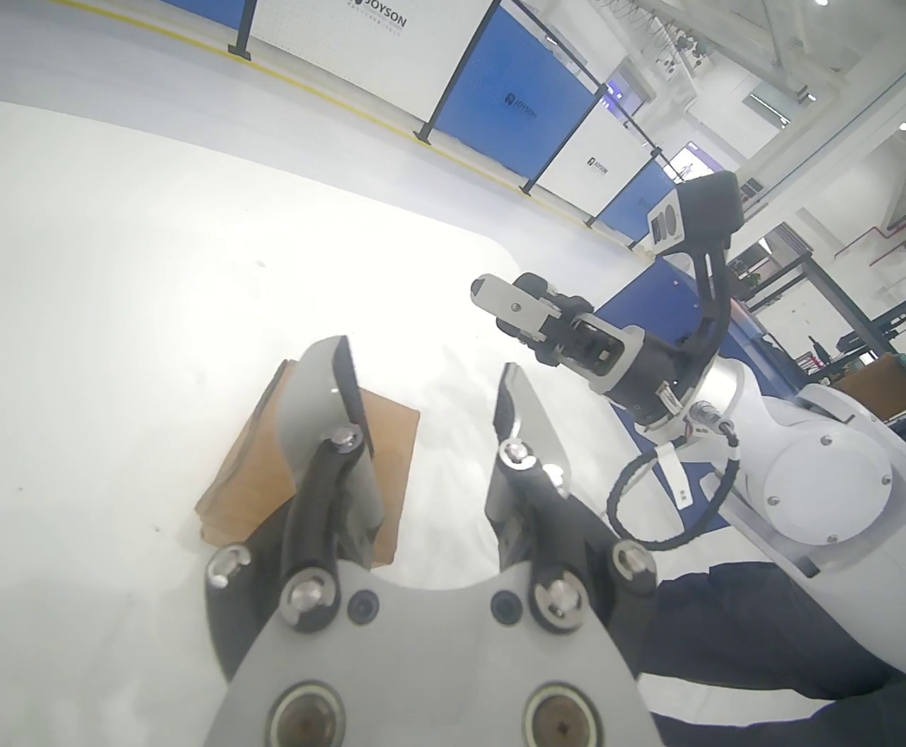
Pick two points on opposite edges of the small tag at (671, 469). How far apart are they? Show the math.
Physical size: about 3.6 cm
Edge pixels: (662, 445), (687, 506)
Size in the image = sqrt((687 - 662)^2 + (506 - 445)^2) = 66 px
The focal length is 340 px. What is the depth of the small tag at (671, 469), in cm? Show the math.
Distance = focal length * physical size / size in the image = 340 * 3.6 / 66 = 18.5 cm
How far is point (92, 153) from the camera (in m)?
0.278
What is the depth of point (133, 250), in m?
0.252
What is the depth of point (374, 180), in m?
2.028
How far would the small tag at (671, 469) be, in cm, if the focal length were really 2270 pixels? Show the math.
Distance = focal length * physical size / size in the image = 2270 * 3.6 / 66 = 123.8 cm
